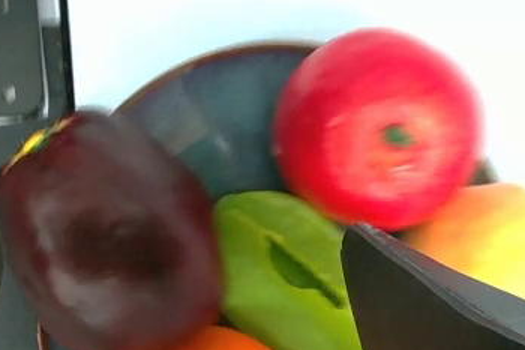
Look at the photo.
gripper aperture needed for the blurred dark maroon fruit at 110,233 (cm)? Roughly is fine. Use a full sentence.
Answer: To fit around the blurred dark maroon fruit at 110,233, the fingers should spread 7cm.
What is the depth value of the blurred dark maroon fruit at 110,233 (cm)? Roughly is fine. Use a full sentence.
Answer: The blurred dark maroon fruit at 110,233 appears at a camera distance of 18cm.
